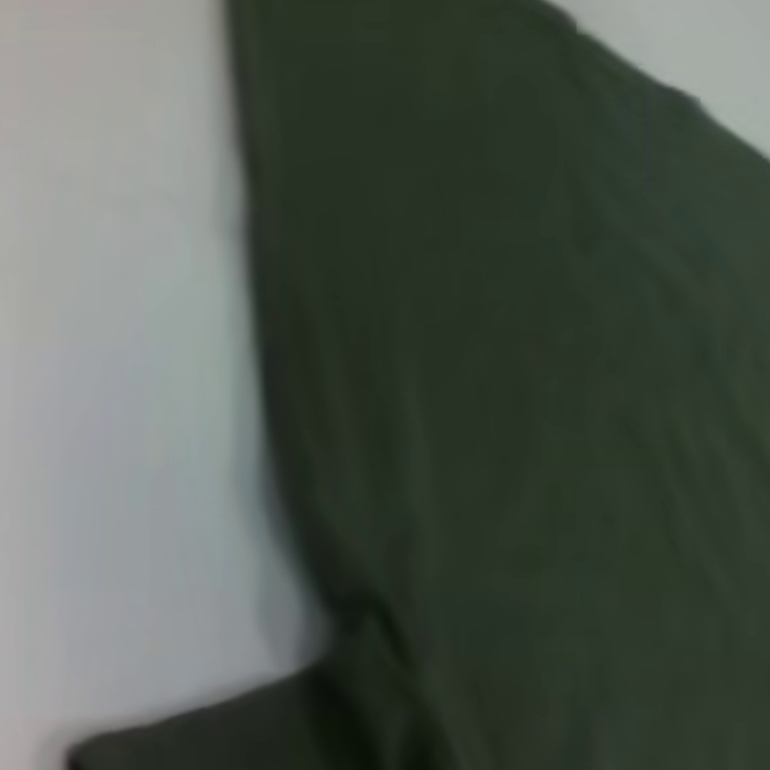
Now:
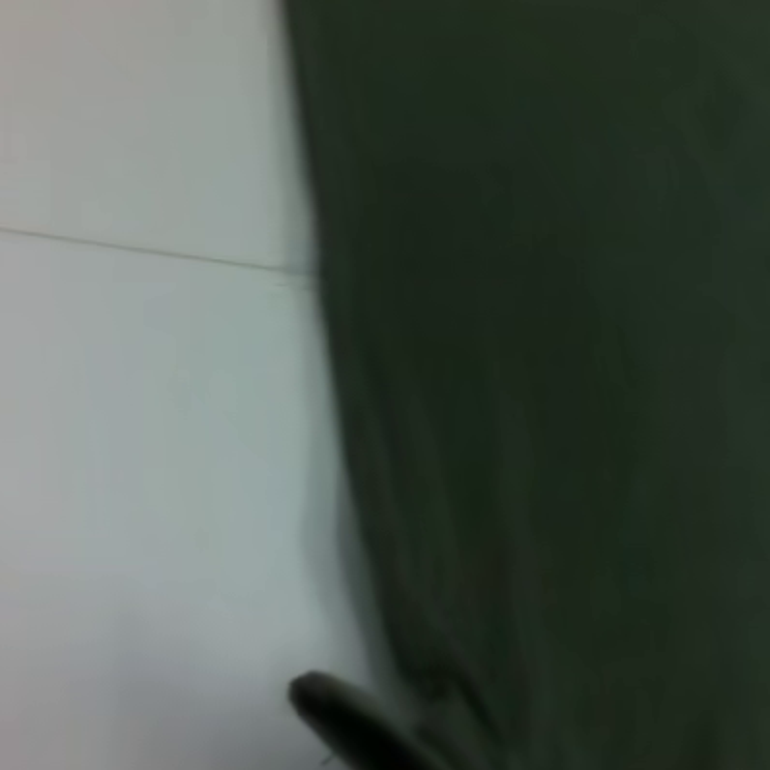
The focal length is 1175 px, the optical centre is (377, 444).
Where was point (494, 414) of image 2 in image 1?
[398, 408]
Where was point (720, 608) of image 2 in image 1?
[586, 628]
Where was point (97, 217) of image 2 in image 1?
[47, 130]
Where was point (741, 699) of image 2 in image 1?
[602, 712]
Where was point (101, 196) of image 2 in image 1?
[53, 113]
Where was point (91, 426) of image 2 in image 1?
[22, 310]
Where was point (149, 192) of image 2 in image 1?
[99, 125]
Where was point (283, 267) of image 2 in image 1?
[217, 228]
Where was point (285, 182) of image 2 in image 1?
[224, 158]
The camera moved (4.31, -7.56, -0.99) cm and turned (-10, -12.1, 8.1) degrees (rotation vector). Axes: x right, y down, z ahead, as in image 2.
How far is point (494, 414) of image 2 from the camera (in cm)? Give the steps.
In image 1: (398, 408)
Lens distortion: small
Without the rotation = (398, 408) rotated by (10, 12.1, -8.1) degrees = (633, 175)
Parallax in y = 175 - 414 = -239 px
Pixels from centre = 175 - 444 = -269 px
Depth = (focal length * move down - pixels from centre * move ahead) / parallax = (1175 * (-7.56) - (-269) * (-0.99)) / (-239) = (-8883 - 266.31) / (-239) = -9149.31 / (-239) = 38.3 cm
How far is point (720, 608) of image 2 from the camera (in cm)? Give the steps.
In image 1: (586, 628)
Lens distortion: small
Without the rotation = (586, 628) rotated by (10, 12.1, -8.1) degrees = (863, 375)
Parallax in y = 375 - 608 = -233 px
Pixels from centre = 375 - 444 = -69 px
Depth = (focal length * move down - pixels from centre * move ahead) / parallax = (1175 * (-7.56) - (-69) * (-0.99)) / (-233) = (-8883 - 68.31) / (-233) = -8951.31 / (-233) = 38.4 cm
